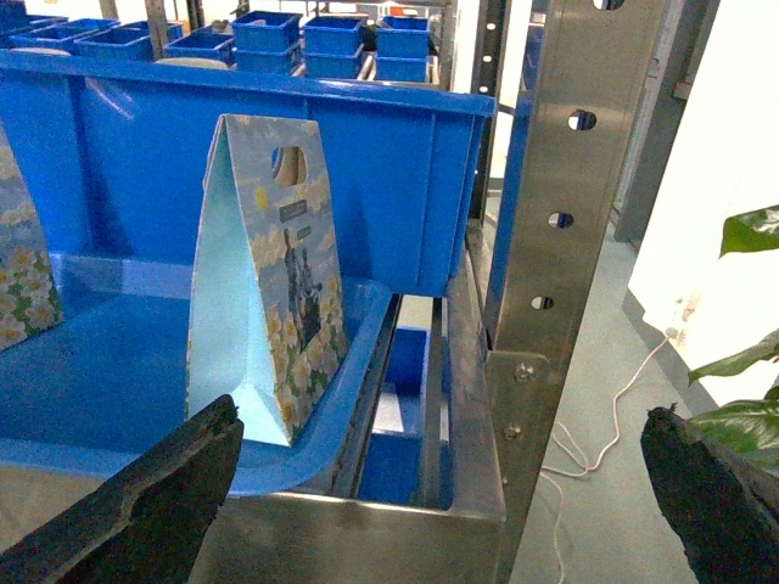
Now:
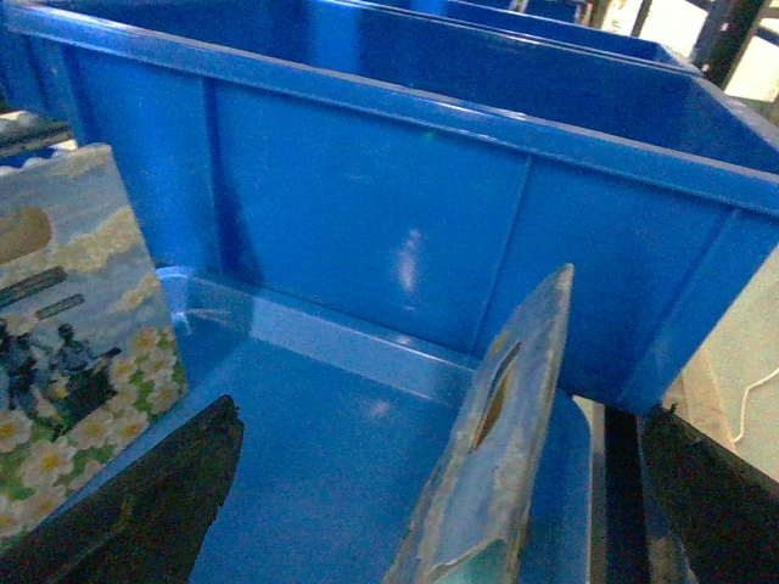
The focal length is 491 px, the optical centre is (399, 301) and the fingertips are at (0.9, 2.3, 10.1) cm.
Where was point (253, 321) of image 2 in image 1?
[122, 281]
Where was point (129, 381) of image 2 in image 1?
[8, 291]
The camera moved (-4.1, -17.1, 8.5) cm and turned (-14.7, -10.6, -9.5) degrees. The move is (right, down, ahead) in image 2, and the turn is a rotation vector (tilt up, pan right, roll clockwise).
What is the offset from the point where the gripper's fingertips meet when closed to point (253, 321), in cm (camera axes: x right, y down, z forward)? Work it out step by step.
In image 1: (122, 281)
Lens distortion: small
Corrected for the turn = (122, 281) rotated by (14.7, 10.6, 9.5) degrees = (237, 120)
Shift in y = 120 - 321 = -201 px
Pixels from centre = 120 - 301 = -181 px
Depth = (focal length * move down - pixels from centre * move ahead) / shift = (491 * (-17.1) - (-181) * 8.5) / (-201) = (-8396.1 - (-1538.5)) / (-201) = -6857.6 / (-201) = 34.1 cm
Right of the camera = (x - centre x) * depth / focal length = (253 - 399) * 34.1 / 491 = -10.1 cm
Down from the camera = (y - centre y) * depth / focal length = (321 - 301) * 34.1 / 491 = 1.4 cm
Offset = (right, down, depth) - fingertips = (-10.1, 1.4, 34.1) - (0.9, 2.3, 10.1) = (-11.0, -0.9, 24.0) cm
Would closing now pinch that exact spot? no
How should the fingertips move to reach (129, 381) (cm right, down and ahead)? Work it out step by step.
In image 1: (8, 291)
Lens distortion: small
Corrected for the turn = (8, 291) rotated by (14.7, 10.6, 9.5) degrees = (139, 116)
Shift in y = 116 - 381 = -265 px
Pixels from centre = 116 - 301 = -185 px
Depth = (focal length * move down - pixels from centre * move ahead) / shift = (491 * (-17.1) - (-185) * 8.5) / (-265) = (-8396.1 - (-1572.5)) / (-265) = -6823.6 / (-265) = 25.7 cm
Right of the camera = (x - centre x) * depth / focal length = (129 - 399) * 25.7 / 491 = -14.1 cm
Down from the camera = (y - centre y) * depth / focal length = (381 - 301) * 25.7 / 491 = 4.2 cm
Offset = (right, down, depth) - fingertips = (-14.1, 4.2, 25.7) - (0.9, 2.3, 10.1) = (-15.0, 1.9, 15.6) cm
Would closing now pinch that exact spot? no
